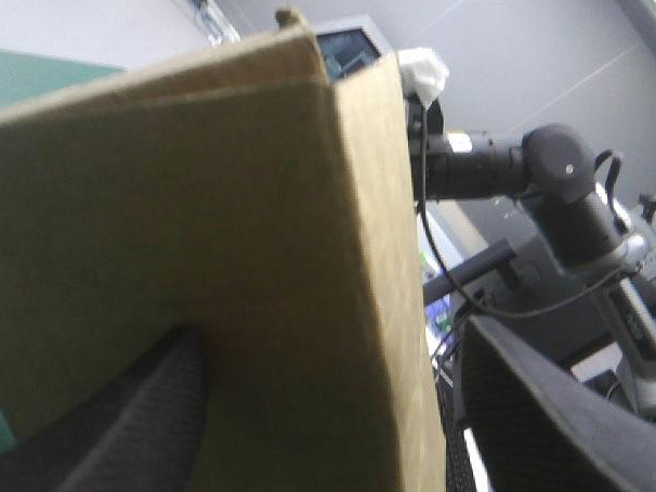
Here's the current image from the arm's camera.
what is distance of the point at [254, 170] to the camera
In inches, please.
3.9 in
depth from camera for the point at [612, 33]
In inches, please.
48.7 in
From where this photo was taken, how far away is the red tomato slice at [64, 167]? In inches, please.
red tomato slice not found
How far away does the brown box at [202, 222] sit from the point where this was shot? In inches, please.
4.2 in
